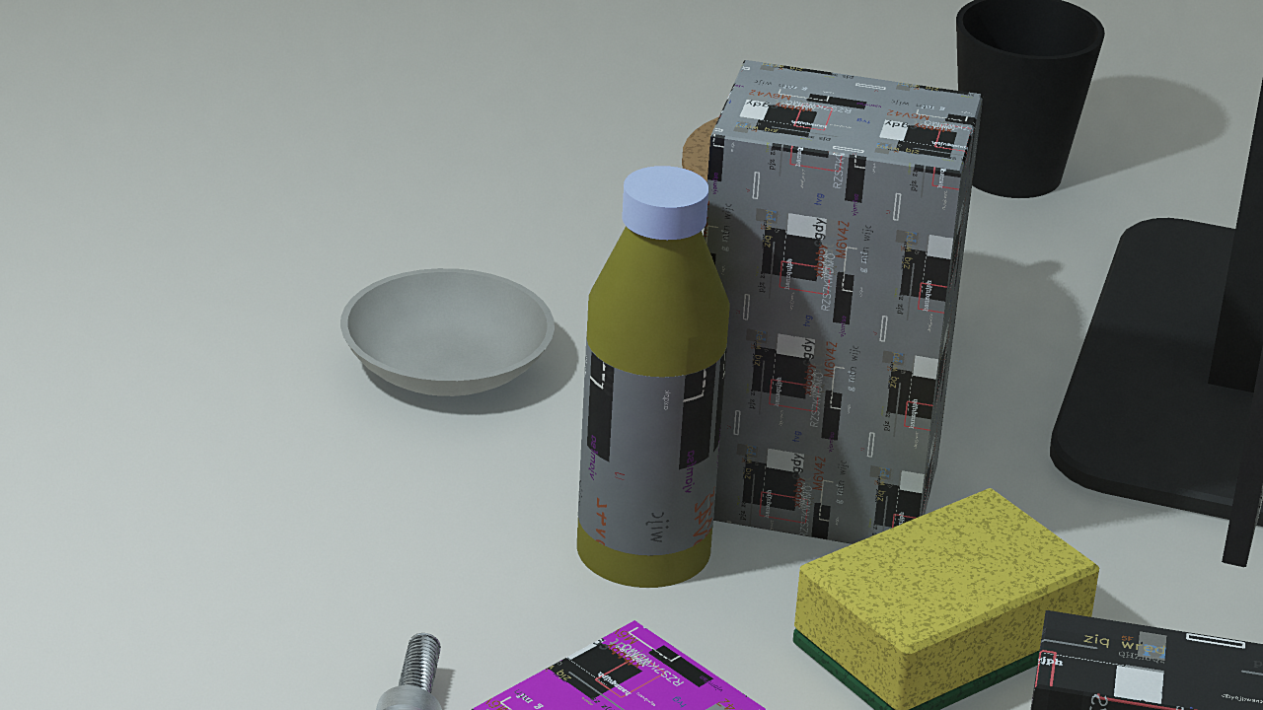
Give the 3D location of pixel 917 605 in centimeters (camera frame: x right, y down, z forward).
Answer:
(10.1, 8.9, 105.8)

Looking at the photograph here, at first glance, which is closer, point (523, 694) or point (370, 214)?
point (523, 694)

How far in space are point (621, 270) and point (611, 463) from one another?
0.251ft

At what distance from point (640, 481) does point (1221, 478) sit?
0.245m

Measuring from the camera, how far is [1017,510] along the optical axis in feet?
3.644

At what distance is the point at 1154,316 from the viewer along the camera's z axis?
128.3 cm

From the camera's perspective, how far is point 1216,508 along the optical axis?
1171 mm

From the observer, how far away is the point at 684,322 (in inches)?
41.76

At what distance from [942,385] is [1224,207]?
298 millimetres

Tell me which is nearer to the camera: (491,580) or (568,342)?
(491,580)

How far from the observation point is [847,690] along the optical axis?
3.518 ft

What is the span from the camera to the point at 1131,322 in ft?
4.192

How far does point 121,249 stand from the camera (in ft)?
4.291

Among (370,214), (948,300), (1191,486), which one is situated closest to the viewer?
(948,300)

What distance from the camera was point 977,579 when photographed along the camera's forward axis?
1.073 metres

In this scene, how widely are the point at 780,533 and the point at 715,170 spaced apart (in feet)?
0.515

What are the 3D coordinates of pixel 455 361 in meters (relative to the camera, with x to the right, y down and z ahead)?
(-0.073, 0.003, 1.237)
